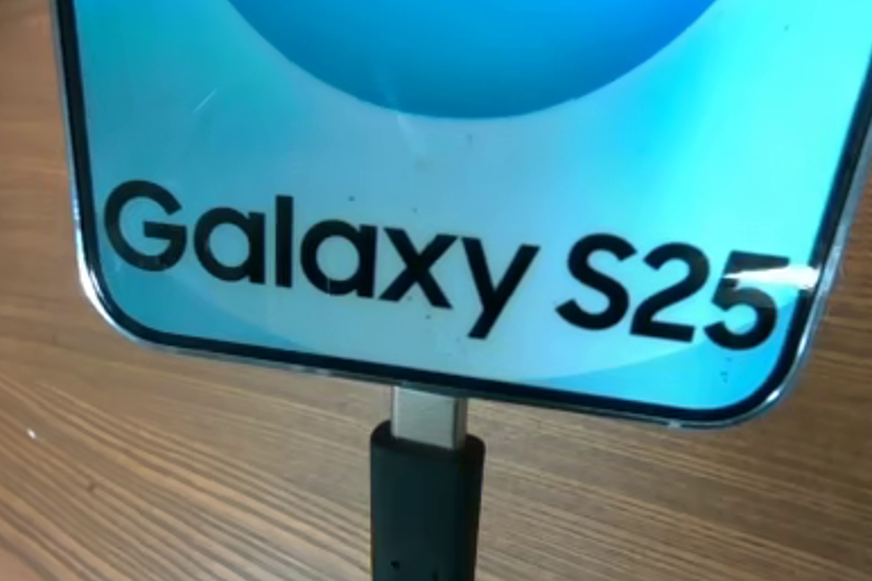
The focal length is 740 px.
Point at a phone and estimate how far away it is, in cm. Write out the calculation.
Location: (482, 184)
Endpoints: (77, 198), (855, 198)
Apparent size = 855 − 77 = 778 px
Physical size ≈ 7.0 cm
Depth = focal length × physical size / apparent size = 740 × 7.0 / 778 = 6.7 cm
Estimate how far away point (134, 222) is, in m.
0.072
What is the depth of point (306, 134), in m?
0.066
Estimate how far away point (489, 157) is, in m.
0.063
